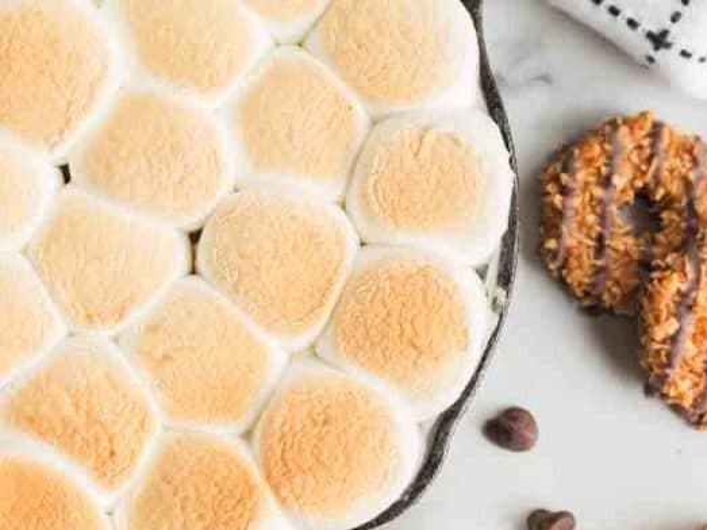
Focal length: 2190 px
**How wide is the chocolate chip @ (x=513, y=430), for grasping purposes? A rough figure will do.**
1 centimeter

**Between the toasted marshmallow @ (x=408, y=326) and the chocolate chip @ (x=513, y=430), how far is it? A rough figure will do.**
9 centimeters

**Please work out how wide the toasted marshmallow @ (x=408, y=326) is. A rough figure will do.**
3 centimeters

